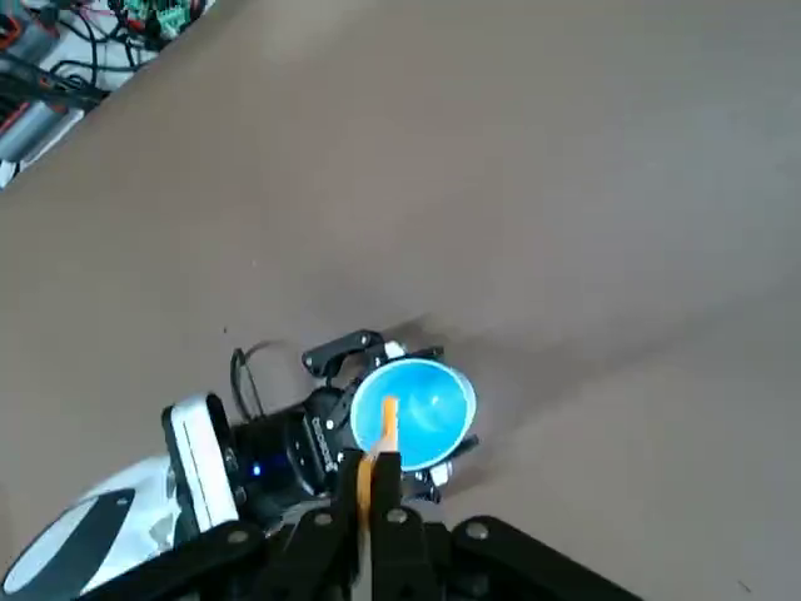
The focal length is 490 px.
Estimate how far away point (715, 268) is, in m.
0.336
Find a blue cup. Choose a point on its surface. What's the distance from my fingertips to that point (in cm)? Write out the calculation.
Where the fingertips would meet: pixel (375, 472), depth ≈ 15.6 cm
Blue cup: pixel (434, 395), depth ≈ 36.4 cm
Ahead = object depth - fingertip depth = 36.4 - 15.6 = 20.8 cm
Right of the fingertips ≈ 3.3 cm
Down from the fingertips ≈ 1.5 cm
Total distance = √(ahead² + right² + down²) = √(20.8² + 3.3² + 1.5²) = 21.1 cm
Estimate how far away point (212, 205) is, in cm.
47.5
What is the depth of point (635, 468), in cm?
34.9
